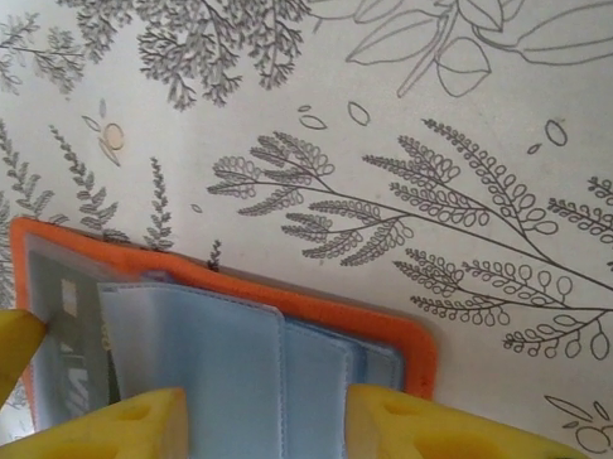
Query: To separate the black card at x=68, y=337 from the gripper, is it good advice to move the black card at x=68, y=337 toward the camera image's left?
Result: yes
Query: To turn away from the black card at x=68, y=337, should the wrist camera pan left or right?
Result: right
